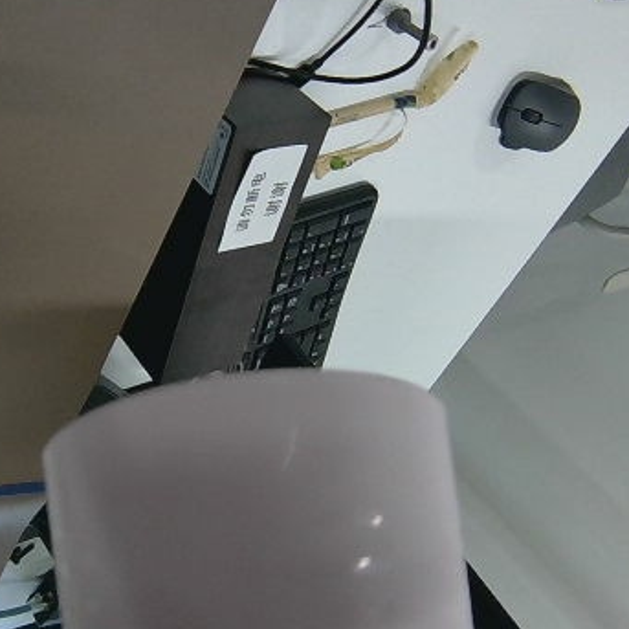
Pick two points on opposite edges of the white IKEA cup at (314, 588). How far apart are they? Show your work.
Actual size ≈ 6.3 cm
Endpoints: (63, 617), (464, 572)
Apparent size = √((464 - 63)² + (617 - 572)²) = 404 px
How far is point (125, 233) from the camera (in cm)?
46.3
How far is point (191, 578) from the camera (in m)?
0.114
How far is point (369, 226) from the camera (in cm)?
76.5
